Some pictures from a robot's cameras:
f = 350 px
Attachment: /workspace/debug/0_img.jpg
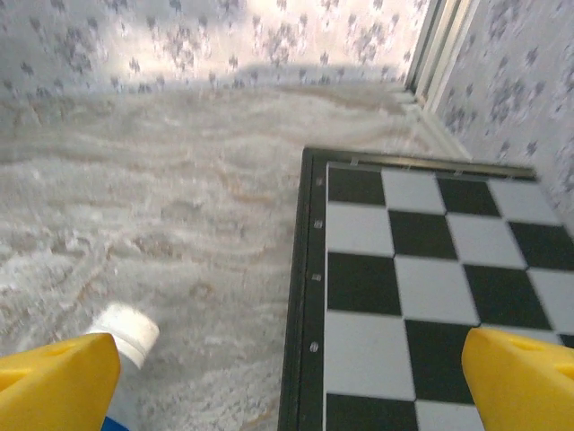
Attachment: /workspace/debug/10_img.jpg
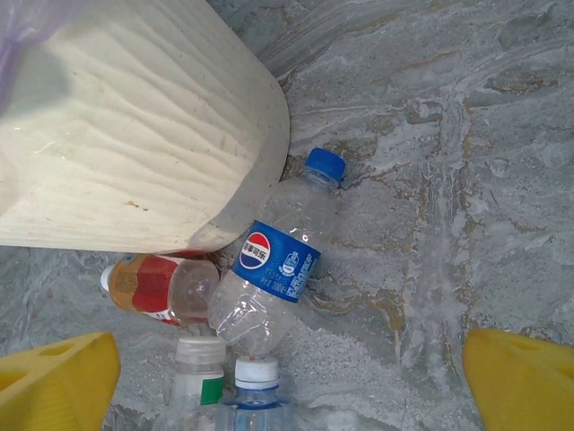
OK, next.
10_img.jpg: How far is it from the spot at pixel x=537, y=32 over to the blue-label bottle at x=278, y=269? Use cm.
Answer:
23.5 centimeters
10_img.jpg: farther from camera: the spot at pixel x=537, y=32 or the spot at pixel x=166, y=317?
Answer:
the spot at pixel x=166, y=317
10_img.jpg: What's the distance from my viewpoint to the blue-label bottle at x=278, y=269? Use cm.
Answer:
24.0 centimeters
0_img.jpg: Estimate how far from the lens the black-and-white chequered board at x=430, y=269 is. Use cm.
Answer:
20.2 centimeters
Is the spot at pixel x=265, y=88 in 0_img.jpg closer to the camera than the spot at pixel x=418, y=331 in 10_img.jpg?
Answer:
no
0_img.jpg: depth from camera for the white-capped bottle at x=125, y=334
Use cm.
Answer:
16.9 centimeters
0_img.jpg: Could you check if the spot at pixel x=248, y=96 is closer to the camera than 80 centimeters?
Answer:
yes
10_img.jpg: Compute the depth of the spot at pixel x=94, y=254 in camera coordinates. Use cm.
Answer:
45.8 centimeters
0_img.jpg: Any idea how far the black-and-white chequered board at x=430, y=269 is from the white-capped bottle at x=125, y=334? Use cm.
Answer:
16.7 centimeters
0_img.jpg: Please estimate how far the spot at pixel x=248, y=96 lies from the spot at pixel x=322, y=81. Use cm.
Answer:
11.8 centimeters
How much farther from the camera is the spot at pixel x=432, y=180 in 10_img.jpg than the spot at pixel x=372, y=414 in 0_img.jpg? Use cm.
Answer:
9.9 centimeters
